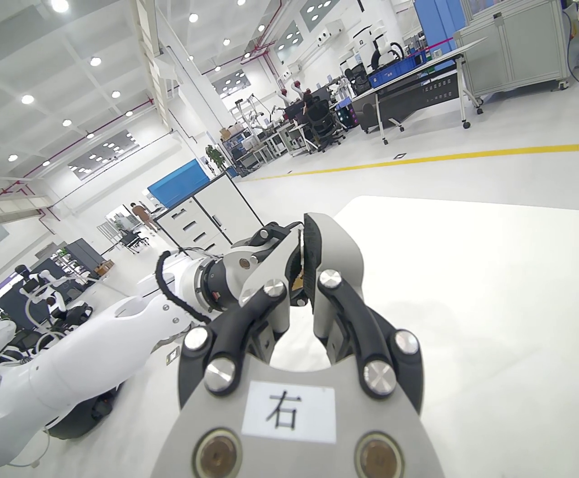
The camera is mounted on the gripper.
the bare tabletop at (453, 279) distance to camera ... 0.30 m
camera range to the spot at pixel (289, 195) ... 3.21 m
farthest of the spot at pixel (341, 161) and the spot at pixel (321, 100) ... the spot at pixel (321, 100)
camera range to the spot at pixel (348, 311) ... 0.07 m
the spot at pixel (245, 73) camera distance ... 5.80 m
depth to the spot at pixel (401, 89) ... 2.54 m
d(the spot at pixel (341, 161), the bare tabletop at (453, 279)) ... 3.15 m
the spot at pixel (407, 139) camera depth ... 2.63 m
